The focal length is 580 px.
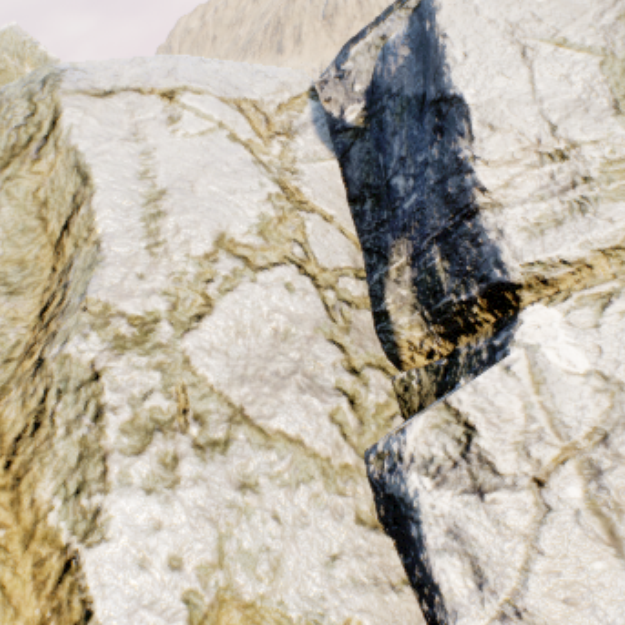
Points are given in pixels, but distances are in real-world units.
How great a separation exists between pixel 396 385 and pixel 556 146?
228 cm

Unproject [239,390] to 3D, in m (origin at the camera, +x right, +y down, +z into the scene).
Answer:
(-0.54, 0.56, 4.35)

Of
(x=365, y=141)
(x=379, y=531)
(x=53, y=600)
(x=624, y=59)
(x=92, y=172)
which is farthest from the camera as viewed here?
(x=365, y=141)

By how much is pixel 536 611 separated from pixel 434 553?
2.04 feet

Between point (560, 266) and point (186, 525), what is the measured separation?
2972mm

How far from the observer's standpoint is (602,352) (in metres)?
3.70

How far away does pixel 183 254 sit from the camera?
4.83m

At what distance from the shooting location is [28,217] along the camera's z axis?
5.21 metres

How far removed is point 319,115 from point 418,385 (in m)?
3.95

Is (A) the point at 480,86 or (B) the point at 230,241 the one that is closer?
(A) the point at 480,86

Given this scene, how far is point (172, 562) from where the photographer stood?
135 inches

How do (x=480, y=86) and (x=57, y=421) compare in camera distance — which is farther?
(x=480, y=86)

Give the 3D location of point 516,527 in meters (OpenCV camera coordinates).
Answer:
(1.19, 1.24, 3.51)

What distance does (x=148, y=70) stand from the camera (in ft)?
20.4

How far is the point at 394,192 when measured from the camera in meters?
5.64

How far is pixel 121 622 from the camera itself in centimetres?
313

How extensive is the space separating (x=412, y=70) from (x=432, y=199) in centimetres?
147

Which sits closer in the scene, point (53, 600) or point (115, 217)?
point (53, 600)

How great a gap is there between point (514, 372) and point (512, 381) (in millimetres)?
61

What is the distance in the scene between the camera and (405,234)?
539cm

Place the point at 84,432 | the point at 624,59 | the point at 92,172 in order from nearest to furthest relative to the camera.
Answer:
the point at 84,432, the point at 624,59, the point at 92,172

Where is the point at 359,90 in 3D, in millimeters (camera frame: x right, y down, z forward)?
(574, -2721, 6909)

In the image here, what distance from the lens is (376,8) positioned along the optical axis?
241 feet
